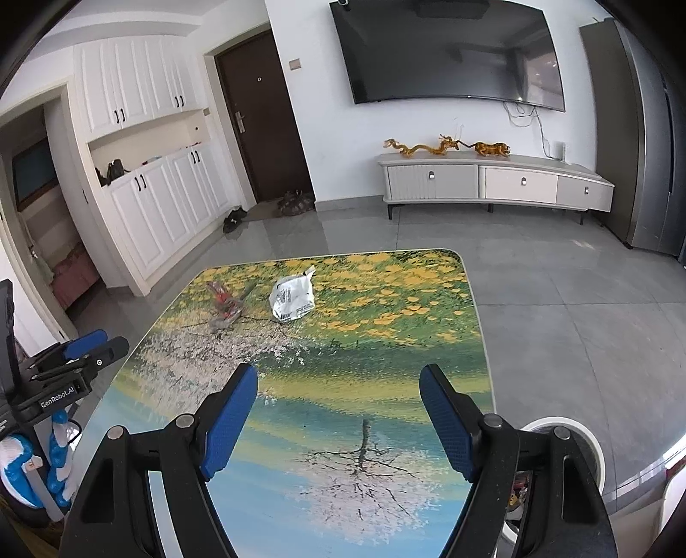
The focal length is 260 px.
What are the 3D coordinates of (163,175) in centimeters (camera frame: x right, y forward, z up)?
(-150.0, 170.5, 105.6)

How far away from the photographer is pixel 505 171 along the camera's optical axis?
4.137ft

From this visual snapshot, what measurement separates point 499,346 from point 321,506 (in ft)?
2.695

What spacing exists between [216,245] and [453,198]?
189.9 cm

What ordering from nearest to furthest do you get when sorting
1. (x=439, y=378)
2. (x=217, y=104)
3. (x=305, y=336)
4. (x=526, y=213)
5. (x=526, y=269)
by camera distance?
(x=439, y=378)
(x=305, y=336)
(x=526, y=269)
(x=526, y=213)
(x=217, y=104)

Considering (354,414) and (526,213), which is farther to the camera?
(526,213)

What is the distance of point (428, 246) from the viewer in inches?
53.55

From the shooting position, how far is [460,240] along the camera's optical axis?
1.352 meters

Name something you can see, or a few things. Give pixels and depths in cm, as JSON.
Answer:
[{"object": "floor", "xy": [557, 300], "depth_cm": 84.8}]

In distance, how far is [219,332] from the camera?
39.9cm

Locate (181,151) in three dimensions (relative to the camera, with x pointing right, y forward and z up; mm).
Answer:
(-1458, 1846, 1370)

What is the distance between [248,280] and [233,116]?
2768 mm

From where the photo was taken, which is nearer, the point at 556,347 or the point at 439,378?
the point at 439,378

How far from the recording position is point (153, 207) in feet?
5.473

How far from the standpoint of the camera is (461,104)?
1276 mm

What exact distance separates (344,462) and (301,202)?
2192 millimetres

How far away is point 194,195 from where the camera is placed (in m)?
2.101

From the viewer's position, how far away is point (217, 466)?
64mm
